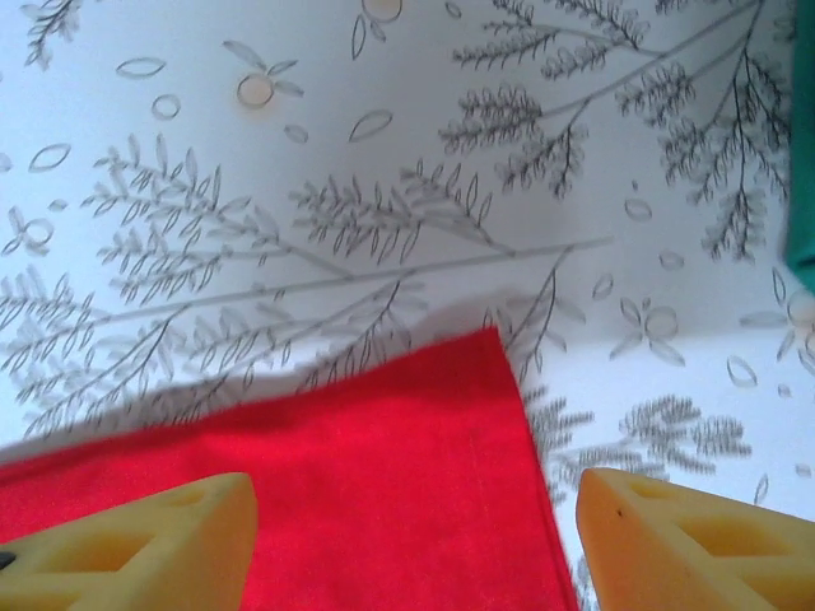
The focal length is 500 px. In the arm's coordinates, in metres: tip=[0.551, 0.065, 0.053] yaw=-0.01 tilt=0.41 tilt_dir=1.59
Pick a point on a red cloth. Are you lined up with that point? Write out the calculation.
Red cloth: pixel (403, 499)
Going straight down, the gripper lands at: (417, 442)
Error right in the picture ≈ -0.004 m
Error up in the picture ≈ -0.015 m
Picture right, in the arm's axes = (cos(yaw), sin(yaw)) = (cos(-0.01), sin(-0.01)) = (1.000, -0.010)
Picture up, in the arm's axes = (-sin(yaw), cos(yaw)) = (0.010, 1.000)
Move = error right × picture right + error up × picture up = -0.004 × (1.000, -0.010) + (-0.015) × (0.010, 1.000) = (-0.004, -0.015) m
Target = tip + move = (0.551, 0.065) + (-0.004, -0.015) = (0.547, 0.050) m
Distance to move = √((-0.004)² + (-0.015)²) = 0.016 m
Lined up (within 0.02 m)? 0.016 < 0.02, so yes
